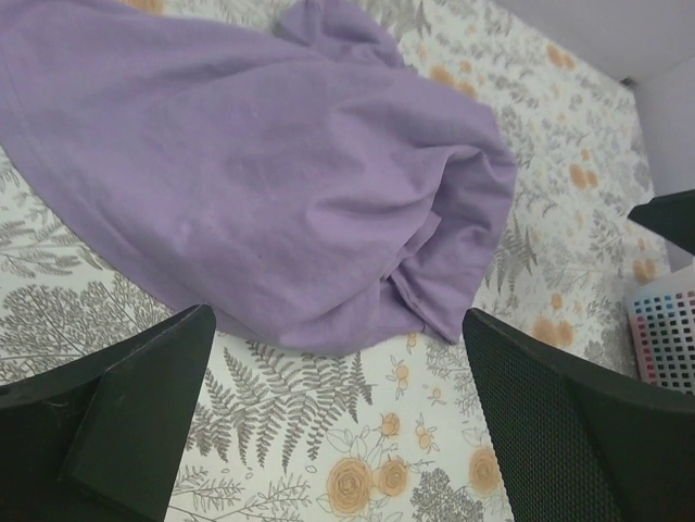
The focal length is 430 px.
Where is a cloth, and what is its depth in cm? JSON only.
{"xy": [288, 182], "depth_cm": 28.9}
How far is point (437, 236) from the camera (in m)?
0.364
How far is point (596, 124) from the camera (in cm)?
67.6
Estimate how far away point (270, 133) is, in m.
0.301
